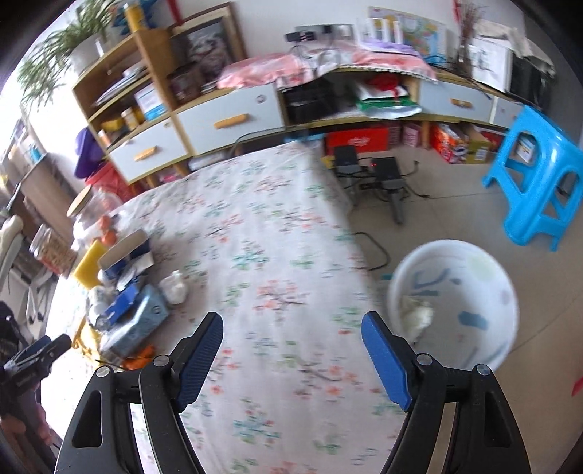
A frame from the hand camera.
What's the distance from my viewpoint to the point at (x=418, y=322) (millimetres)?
230mm.
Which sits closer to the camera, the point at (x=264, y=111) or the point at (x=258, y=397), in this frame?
The point at (x=258, y=397).
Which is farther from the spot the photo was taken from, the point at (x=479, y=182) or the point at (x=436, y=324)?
The point at (x=479, y=182).
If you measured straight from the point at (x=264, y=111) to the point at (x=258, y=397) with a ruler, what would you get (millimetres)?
799mm.
